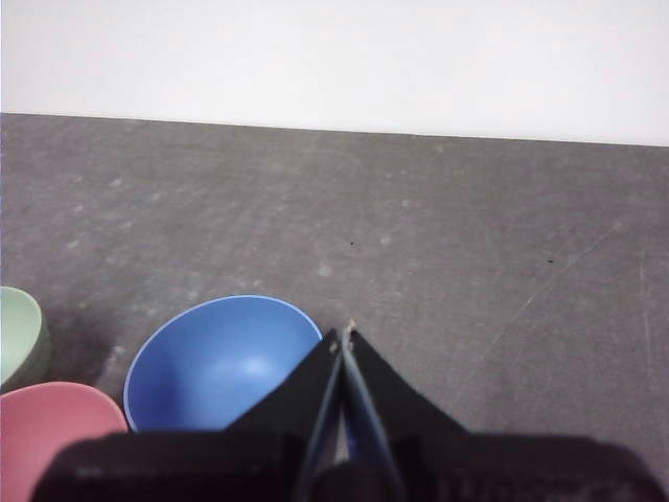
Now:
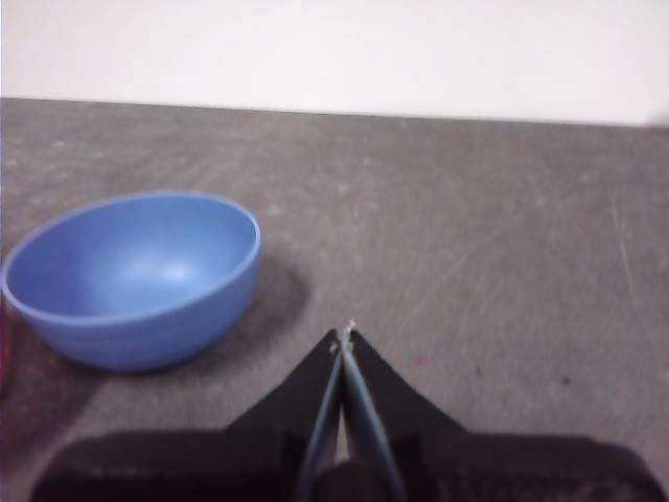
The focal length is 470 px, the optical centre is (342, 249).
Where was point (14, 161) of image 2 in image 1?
[80, 206]
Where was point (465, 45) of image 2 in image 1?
[503, 67]
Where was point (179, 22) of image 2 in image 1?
[217, 46]
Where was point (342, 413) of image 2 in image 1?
on the gripper
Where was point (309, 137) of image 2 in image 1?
[349, 167]
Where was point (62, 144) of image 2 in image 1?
[120, 183]
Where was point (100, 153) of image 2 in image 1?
[157, 194]
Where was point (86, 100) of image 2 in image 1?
[130, 118]
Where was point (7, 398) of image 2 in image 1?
hidden
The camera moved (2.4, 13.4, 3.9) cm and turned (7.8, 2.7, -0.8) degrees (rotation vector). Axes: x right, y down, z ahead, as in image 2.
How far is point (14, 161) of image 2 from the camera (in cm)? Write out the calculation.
Same point in image 1: (80, 206)
Lens distortion: small
With the camera's turn undone = (80, 206) rotated by (-7.8, -2.7, 0.8) degrees = (51, 266)
Shift in y = 266 - 161 = 105 px
Pixels from centre = 266 - 249 = 17 px
Depth = (focal length * move down - pixels from centre * move ahead) / shift = (470 * 13.4 - 17 * 3.9) / 105 = (6298 - 66.3) / 105 = 6231.7 / 105 = 59.3 cm
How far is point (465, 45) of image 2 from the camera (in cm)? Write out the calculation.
Same point in image 1: (503, 67)
Lens distortion: small
With the camera's turn undone = (503, 67) rotated by (-7.8, -2.7, 0.8) degrees = (475, 141)
Shift in y = 141 - 45 = 96 px
Pixels from centre = 141 - 249 = -108 px
Depth = (focal length * move down - pixels from centre * move ahead) / shift = (470 * 13.4 - (-108) * 3.9) / 96 = (6298 - (-421.2)) / 96 = 6719.2 / 96 = 70.0 cm
